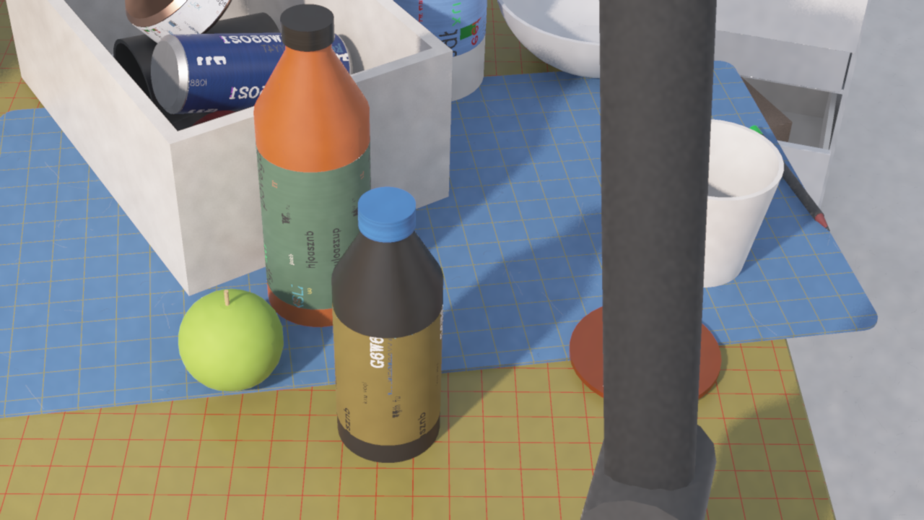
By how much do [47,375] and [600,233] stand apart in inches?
14.80

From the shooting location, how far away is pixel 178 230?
889mm

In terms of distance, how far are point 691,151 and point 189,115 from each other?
0.592m

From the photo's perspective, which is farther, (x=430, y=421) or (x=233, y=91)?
(x=233, y=91)

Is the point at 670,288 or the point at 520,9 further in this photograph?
the point at 520,9

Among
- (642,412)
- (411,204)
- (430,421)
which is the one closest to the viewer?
(642,412)

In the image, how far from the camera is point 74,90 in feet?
3.236

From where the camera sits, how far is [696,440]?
2.112 ft

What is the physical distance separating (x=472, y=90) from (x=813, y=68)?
1.131 meters

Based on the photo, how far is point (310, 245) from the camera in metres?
0.858

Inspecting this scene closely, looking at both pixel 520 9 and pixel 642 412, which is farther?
pixel 520 9

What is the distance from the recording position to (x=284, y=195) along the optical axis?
83.8 centimetres

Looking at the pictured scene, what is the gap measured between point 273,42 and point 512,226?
208 mm

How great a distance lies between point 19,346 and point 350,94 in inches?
10.39

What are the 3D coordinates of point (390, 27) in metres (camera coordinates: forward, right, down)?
(0.972, -0.048, -0.159)

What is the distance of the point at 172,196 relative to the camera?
87.6 centimetres

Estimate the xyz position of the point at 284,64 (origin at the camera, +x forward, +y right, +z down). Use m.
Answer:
(0.806, -0.101, -0.110)

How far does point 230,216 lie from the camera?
90.2cm

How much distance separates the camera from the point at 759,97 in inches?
87.81

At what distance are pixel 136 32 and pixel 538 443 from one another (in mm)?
513

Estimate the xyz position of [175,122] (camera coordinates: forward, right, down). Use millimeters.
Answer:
(1043, -210, -100)

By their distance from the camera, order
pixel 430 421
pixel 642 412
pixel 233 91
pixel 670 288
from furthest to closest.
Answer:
1. pixel 233 91
2. pixel 430 421
3. pixel 642 412
4. pixel 670 288

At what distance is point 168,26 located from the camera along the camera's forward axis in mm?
977
